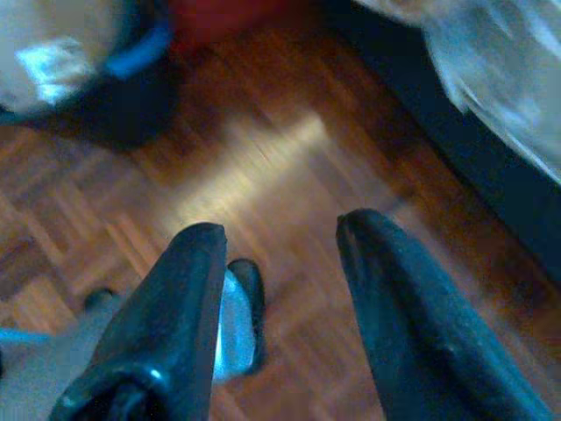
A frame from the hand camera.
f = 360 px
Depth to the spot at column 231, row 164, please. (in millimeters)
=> 670 millimeters
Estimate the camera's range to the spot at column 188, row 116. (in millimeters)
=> 681 millimeters
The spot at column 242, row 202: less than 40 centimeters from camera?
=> no
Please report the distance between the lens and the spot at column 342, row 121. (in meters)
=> 0.670 meters
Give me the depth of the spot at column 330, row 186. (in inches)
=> 25.8 inches
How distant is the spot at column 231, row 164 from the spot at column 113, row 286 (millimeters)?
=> 326 millimeters
